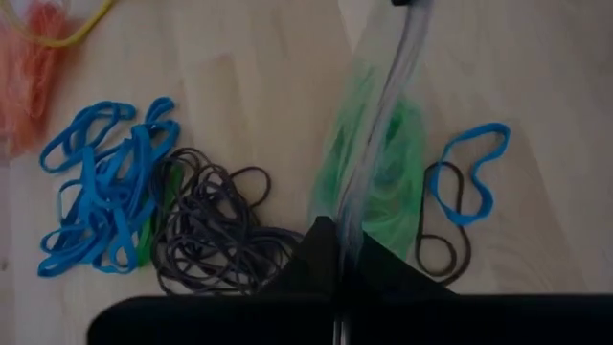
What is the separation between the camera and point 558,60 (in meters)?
0.19

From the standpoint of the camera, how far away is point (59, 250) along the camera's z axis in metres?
0.23

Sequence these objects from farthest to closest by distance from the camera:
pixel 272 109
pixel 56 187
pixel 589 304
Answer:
pixel 56 187 → pixel 272 109 → pixel 589 304

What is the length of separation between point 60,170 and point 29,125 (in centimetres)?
4.7

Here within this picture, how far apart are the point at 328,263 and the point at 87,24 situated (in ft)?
1.03

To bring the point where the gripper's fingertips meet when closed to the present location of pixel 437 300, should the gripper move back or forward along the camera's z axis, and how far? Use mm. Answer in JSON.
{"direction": "back", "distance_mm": 71}

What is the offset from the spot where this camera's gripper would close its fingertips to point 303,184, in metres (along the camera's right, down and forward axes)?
(-0.014, -0.013, 0.101)

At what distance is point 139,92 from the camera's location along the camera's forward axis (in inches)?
9.78

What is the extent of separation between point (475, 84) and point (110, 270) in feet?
0.91

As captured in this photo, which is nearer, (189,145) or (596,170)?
(596,170)

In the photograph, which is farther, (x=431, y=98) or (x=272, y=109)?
(x=272, y=109)

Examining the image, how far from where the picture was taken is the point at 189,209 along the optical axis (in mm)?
203

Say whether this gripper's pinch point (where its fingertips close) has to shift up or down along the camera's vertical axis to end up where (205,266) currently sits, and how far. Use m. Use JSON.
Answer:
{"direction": "down", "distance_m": 0.042}

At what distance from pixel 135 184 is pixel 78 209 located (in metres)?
0.06

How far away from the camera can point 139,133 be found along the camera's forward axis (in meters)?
0.21

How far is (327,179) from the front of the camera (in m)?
0.21

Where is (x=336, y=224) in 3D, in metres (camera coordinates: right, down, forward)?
(0.009, 0.015, 0.097)

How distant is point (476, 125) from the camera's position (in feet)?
0.64

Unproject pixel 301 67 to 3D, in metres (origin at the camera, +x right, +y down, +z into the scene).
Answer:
(-0.005, -0.078, 0.223)

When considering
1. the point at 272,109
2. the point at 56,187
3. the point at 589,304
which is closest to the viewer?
the point at 589,304

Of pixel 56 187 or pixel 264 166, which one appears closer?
pixel 264 166

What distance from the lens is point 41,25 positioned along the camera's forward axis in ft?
0.82

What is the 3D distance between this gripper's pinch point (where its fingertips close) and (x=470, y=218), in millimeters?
103

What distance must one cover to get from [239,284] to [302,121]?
0.385 feet

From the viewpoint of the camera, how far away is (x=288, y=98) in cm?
22.2

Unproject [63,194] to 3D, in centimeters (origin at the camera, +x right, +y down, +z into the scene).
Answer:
(-19.8, 1.5, 24.8)

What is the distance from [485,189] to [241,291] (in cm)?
16.5
